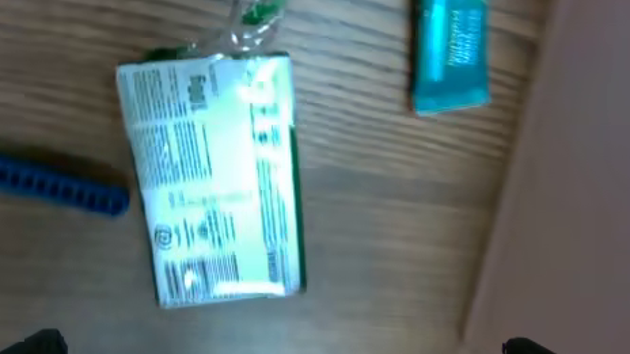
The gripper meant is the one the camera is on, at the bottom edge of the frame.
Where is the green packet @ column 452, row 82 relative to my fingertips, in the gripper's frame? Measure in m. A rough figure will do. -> 0.07 m right; 0.04 m up; 0.11 m forward.
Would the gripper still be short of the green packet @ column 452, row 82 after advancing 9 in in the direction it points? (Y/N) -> N.
